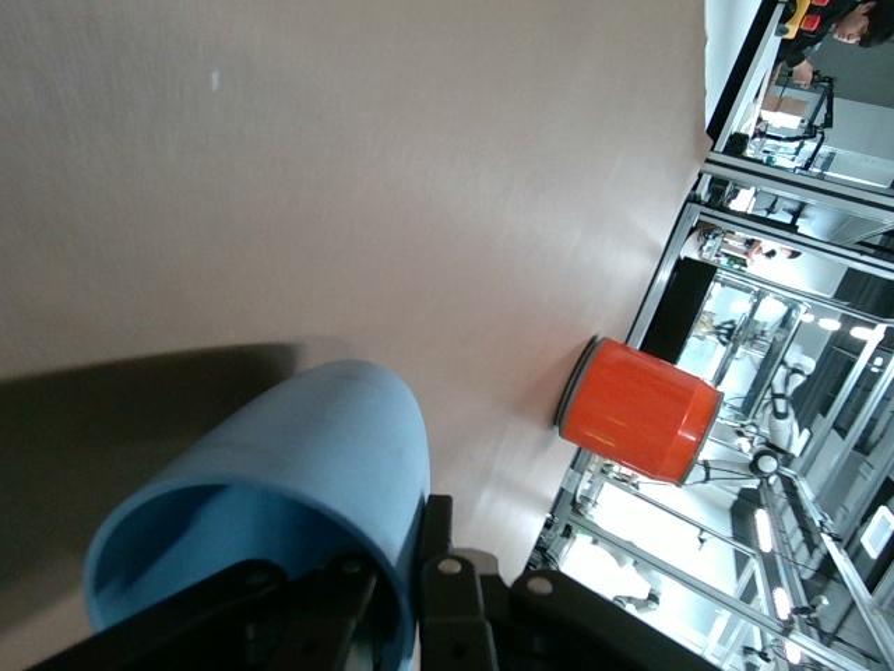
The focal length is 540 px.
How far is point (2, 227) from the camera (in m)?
0.10
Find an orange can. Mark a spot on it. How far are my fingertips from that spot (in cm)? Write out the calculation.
Where the fingertips would meet: pixel (417, 546), depth ≈ 16.4 cm
Orange can: pixel (632, 408), depth ≈ 76.5 cm
Forward = object depth − fingertip depth = 76.5 − 16.4 = 60.1 cm
Right of the fingertips ≈ 26.6 cm
Down from the fingertips ≈ 3.3 cm
Distance = √(forward² + right² + down²) = √(60.1² + 26.6² + 3.3²) = 65.8 cm
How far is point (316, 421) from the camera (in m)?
0.14
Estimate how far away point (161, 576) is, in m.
0.14
